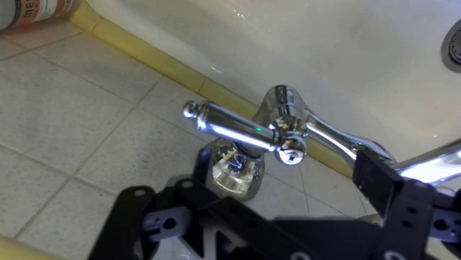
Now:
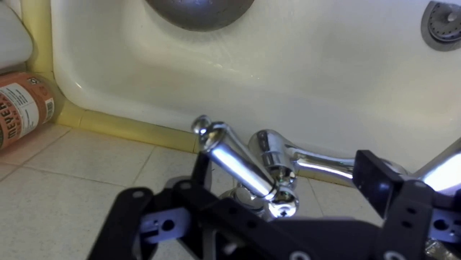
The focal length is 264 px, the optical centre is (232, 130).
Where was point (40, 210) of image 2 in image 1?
[47, 97]
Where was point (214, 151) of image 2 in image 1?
moved
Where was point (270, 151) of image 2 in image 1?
[287, 103]
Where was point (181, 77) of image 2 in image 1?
[202, 16]
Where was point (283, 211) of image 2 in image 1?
[291, 156]
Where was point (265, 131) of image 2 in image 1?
[285, 87]
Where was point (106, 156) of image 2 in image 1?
[115, 69]
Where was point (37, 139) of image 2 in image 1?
[49, 30]
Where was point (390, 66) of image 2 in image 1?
[401, 70]
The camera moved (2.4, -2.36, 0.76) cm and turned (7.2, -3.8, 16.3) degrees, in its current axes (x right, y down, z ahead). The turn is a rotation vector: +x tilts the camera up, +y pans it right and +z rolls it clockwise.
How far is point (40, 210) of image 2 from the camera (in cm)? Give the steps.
Match in image 1: (47, 97)
Lens distortion: small
Without the rotation = (47, 97) rotated by (-7.2, 3.8, -16.3) degrees = (74, 179)
Parallax in x = 74 - 40 = 34 px
Pixels from centre = 74 - 232 = -158 px
Depth = (focal length * move right - pixels from centre * move ahead) / parallax = (264 * 2.4 - (-158) * 0.76) / 34 = (633.6 - (-120.08)) / 34 = 753.68 / 34 = 22.2 cm
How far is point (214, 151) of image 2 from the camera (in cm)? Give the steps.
Match in image 1: it moved, so can't triangulate
Depth by eye ≈ 14.2 cm
